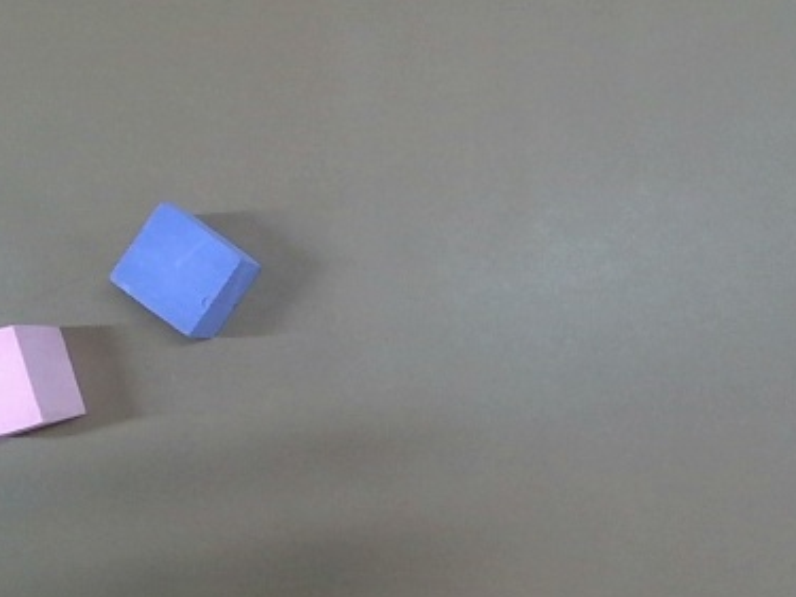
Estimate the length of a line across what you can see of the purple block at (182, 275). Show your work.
True size ≈ 6.2 cm
Endpoints: (155, 315), (213, 232)
Apparent size = √((213 − 155)² + (315 − 232)²) = 101 px
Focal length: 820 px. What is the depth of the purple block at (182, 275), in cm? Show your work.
Distance = focal length × true size ÷ apparent size = 820 × 6.2 ÷ 101 = 50.3 cm
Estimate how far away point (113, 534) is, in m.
0.56
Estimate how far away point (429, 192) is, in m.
0.55
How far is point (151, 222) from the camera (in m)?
0.49
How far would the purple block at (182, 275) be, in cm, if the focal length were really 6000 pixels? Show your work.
Distance = focal length × true size ÷ apparent size = 6000 × 6.2 ÷ 101 = 368.3 cm
